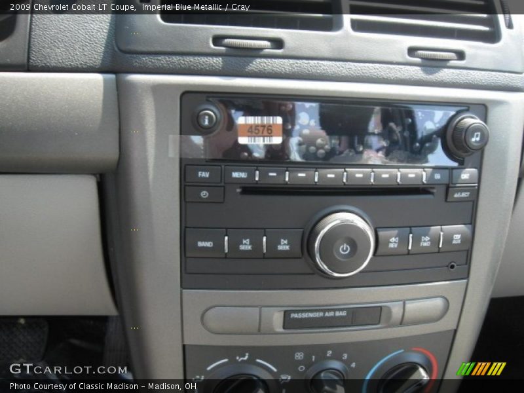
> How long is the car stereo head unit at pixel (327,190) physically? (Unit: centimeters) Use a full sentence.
A ruler laid along the car stereo head unit at pixel (327,190) would read about 18.3 cm.
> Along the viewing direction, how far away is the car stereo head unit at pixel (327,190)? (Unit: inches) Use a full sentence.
From the viewpoint of this photo, the car stereo head unit at pixel (327,190) is 17.7 in away.
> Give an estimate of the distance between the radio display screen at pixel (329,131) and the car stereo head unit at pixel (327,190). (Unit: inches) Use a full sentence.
As the crow flies, the radio display screen at pixel (329,131) to the car stereo head unit at pixel (327,190) is 1.4 in.
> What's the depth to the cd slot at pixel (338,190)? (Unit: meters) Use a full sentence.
The distance from the camera to the cd slot at pixel (338,190) is 0.450 m.
